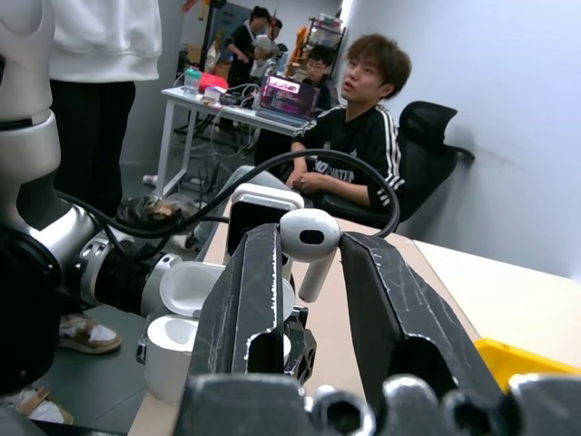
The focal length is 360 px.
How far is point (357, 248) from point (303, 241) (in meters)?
0.02

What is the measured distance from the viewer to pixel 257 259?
7.6 centimetres

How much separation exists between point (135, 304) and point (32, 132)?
148mm

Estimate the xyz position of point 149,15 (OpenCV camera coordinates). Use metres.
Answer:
(-0.329, -0.486, 0.858)

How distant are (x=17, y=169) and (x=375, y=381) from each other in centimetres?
25.8

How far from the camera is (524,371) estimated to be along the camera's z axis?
0.35 metres

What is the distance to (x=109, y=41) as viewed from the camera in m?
0.80

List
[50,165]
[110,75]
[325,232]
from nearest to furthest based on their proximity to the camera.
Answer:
[325,232]
[50,165]
[110,75]

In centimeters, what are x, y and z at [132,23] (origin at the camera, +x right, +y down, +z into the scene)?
(-35.9, -45.3, 83.0)

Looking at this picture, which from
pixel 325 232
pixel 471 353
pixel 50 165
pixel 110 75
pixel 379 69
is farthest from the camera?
pixel 379 69

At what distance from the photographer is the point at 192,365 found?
59 millimetres

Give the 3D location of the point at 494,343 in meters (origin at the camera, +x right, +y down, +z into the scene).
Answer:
(0.209, 0.127, 0.356)

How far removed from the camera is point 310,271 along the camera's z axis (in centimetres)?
12.8

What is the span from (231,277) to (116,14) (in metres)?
0.94

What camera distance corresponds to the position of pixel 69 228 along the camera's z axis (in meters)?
0.28

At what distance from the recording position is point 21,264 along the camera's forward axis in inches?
9.87

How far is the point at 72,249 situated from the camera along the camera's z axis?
0.28m

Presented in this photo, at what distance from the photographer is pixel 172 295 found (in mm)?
282

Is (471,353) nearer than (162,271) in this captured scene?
Yes

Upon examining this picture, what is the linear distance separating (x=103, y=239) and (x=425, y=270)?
548 millimetres

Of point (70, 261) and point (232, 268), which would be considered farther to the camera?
point (70, 261)

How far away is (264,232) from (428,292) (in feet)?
0.13

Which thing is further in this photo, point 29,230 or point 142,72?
point 142,72
